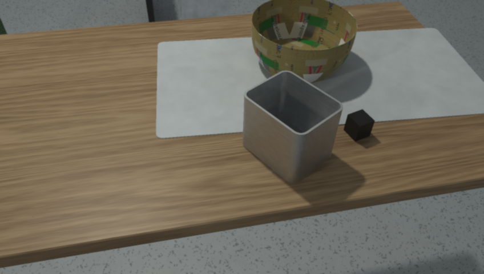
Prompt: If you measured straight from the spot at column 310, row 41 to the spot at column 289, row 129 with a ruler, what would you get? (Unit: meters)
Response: 0.40

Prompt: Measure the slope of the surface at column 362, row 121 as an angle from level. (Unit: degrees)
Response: 1

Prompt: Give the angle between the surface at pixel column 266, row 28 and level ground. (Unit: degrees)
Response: 73

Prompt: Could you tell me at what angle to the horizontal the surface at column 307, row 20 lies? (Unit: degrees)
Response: 75

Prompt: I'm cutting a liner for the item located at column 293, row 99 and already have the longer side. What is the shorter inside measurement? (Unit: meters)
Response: 0.09

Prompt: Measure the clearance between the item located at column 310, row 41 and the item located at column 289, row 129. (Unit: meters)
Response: 0.08

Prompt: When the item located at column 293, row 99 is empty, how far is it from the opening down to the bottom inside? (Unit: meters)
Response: 0.10

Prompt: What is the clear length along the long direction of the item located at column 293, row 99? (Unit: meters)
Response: 0.12

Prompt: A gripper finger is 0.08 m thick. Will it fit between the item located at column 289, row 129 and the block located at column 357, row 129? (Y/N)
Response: N

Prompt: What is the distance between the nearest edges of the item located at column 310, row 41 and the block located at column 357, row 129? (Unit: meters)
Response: 0.11

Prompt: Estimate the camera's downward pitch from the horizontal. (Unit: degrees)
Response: 45

